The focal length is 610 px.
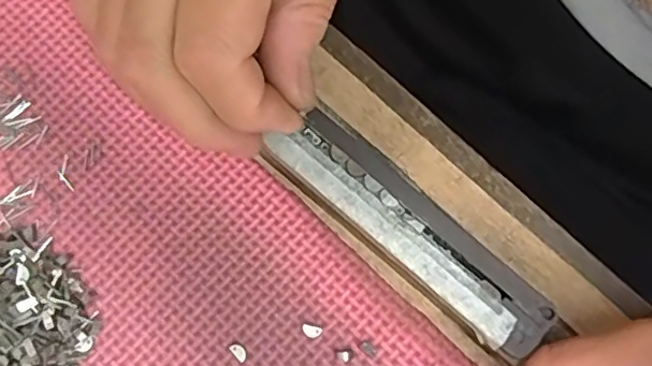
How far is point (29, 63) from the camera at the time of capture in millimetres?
222

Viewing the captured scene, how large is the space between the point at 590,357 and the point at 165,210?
14.3cm

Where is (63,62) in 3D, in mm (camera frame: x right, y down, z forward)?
(-97, -45, 223)

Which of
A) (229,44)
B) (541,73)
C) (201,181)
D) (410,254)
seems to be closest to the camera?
(229,44)

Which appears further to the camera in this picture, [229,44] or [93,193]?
[93,193]

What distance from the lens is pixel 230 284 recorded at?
0.21 meters

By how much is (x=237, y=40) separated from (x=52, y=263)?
0.11 metres

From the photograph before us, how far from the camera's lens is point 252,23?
6.28 inches

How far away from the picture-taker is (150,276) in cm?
21.0

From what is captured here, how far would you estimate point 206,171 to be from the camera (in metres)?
0.22

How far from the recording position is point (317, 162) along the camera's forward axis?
0.20 m

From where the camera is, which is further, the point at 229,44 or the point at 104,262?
the point at 104,262

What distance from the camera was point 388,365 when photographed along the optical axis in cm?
20.6

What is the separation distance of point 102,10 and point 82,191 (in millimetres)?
67

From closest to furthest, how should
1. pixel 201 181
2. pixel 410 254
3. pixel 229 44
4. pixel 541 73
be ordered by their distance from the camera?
pixel 229 44 < pixel 410 254 < pixel 201 181 < pixel 541 73

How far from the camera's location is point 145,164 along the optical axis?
0.714ft

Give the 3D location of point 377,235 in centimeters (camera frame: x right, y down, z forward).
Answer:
(1.7, 1.7, 19.8)

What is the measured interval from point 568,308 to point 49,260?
18.5cm

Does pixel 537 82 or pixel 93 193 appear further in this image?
pixel 537 82

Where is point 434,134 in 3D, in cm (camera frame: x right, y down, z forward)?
(4.1, -1.9, 23.6)

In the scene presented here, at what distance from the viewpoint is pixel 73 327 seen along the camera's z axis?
0.666ft

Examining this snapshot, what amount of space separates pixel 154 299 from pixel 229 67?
0.09 m
